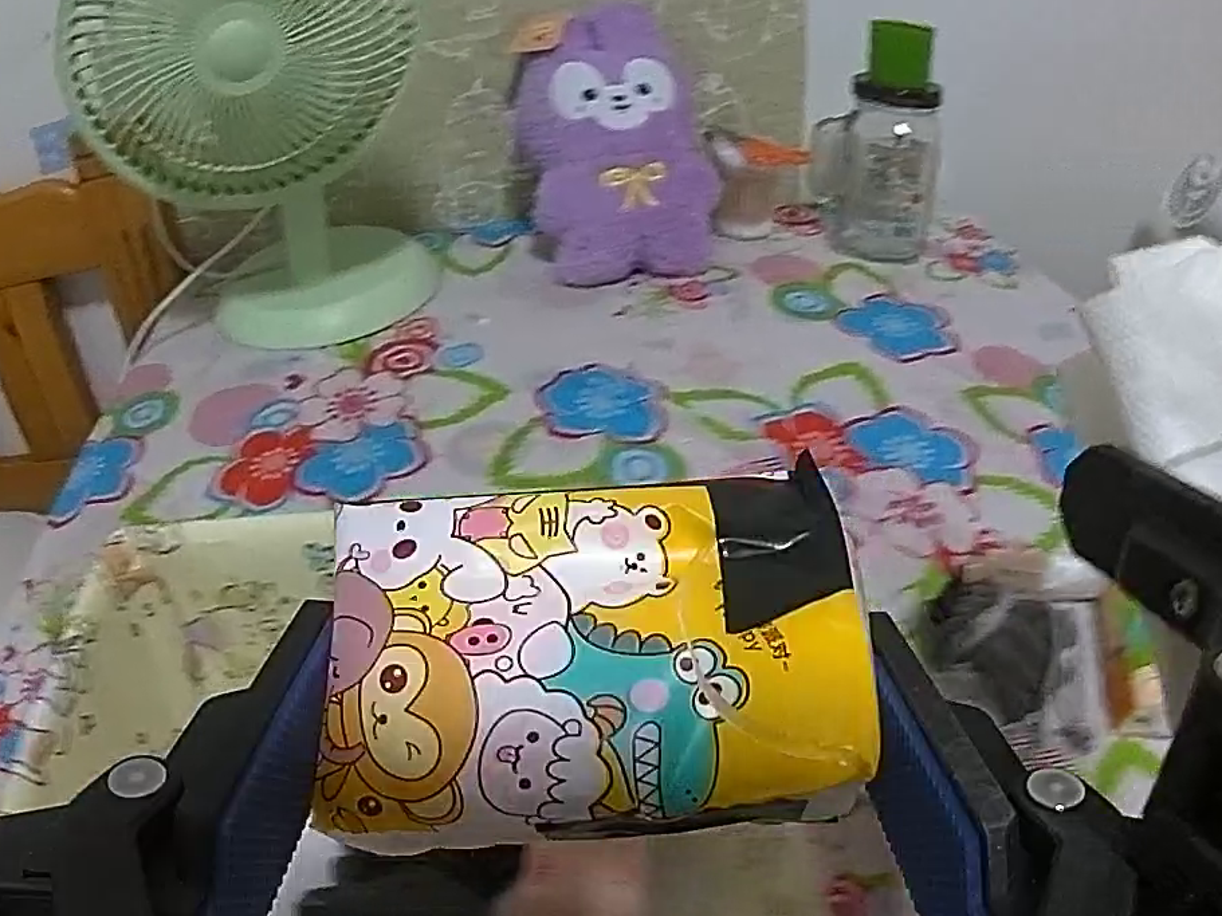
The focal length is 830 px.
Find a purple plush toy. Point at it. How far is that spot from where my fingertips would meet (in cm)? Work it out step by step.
Where the fingertips would meet: pixel (586, 614), depth ≈ 13.1 cm
Purple plush toy: pixel (629, 185), depth ≈ 57.1 cm
Forward = object depth - fingertip depth = 57.1 - 13.1 = 44.0 cm
Right of the fingertips ≈ 3.0 cm
Down from the fingertips ≈ -18.6 cm
Distance = √(forward² + right² + down²) = √(44.0² + 3.0² + (-18.6)²) = 47.9 cm
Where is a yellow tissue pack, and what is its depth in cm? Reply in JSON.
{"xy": [621, 657], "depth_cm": 9.9}
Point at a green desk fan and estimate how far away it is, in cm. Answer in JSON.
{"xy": [242, 10], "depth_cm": 37.7}
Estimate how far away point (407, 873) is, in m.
0.20
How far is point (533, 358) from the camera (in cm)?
51.6
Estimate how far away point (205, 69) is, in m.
0.39
